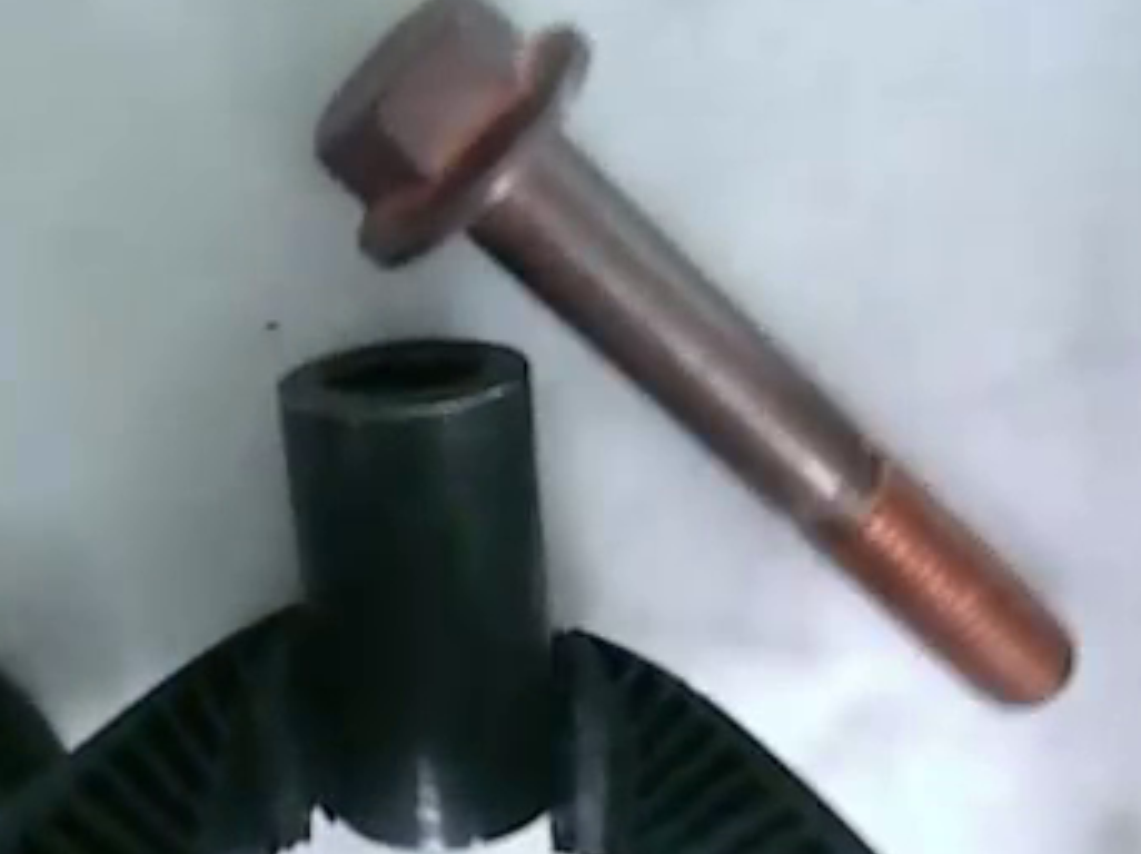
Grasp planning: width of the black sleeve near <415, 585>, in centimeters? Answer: 1.8
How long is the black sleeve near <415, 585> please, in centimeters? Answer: 3.8
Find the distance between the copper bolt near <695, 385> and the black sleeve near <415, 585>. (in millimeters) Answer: 27
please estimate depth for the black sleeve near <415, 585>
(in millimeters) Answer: 108
